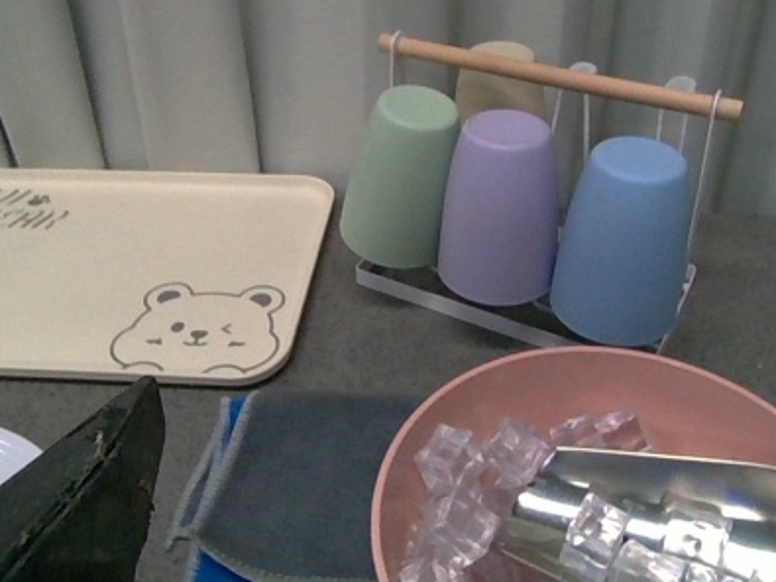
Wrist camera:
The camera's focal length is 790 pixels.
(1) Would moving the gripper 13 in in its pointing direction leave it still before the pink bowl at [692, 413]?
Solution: no
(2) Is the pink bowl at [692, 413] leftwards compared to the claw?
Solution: no
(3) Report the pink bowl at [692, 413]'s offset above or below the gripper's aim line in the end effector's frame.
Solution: 7.8 in down
